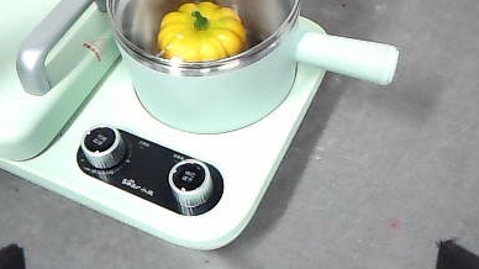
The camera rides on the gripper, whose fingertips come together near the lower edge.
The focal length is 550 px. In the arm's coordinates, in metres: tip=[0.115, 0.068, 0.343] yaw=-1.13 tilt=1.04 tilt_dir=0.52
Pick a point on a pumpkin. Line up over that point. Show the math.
Pumpkin: pixel (201, 33)
Going straight down, the gripper lands: below the picture
Gap right in the picture ≈ -0.054 m
Gap up in the picture ≈ 0.308 m
Picture right, in the arm's axes = (cos(yaw), sin(yaw)) = (cos(-1.13), sin(-1.13)) = (0.427, -0.904)
Picture up, in the arm's axes = (-sin(yaw), cos(yaw)) = (0.904, 0.427)
Move = gap right × picture right + gap up × picture up = -0.054 × (0.427, -0.904) + 0.308 × (0.904, 0.427) = (0.255, 0.180) m
New position = tip + move = (0.115, 0.068) + (0.255, 0.180) = (0.370, 0.248) m
Length of the move = √(0.255² + 0.180²) = 0.312 m
Already lined up (within 0.02 m)? 0.312 ≥ 0.02, so no
